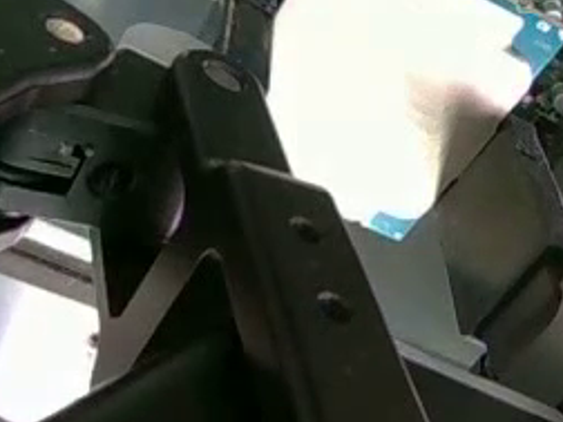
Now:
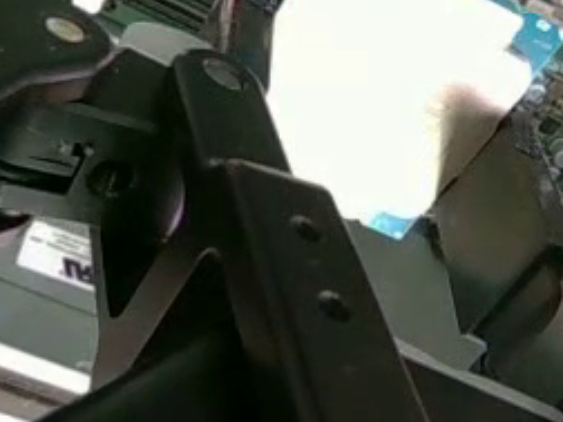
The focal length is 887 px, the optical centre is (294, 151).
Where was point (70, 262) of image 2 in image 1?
hidden
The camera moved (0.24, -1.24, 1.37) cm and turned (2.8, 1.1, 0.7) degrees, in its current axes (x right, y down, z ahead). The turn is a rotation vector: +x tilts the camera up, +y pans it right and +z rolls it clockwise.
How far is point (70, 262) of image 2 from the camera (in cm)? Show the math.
Match in image 1: hidden, so can't triangulate
Depth ≈ 21.7 cm
